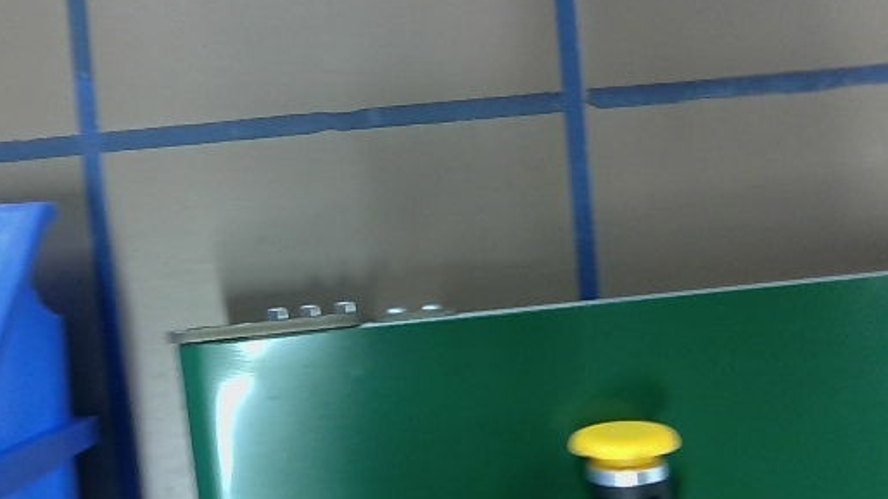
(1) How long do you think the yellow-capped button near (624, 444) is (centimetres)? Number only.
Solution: 4.4
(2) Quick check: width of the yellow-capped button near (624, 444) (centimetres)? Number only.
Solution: 2.1
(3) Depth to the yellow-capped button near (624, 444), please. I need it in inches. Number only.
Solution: 12.5
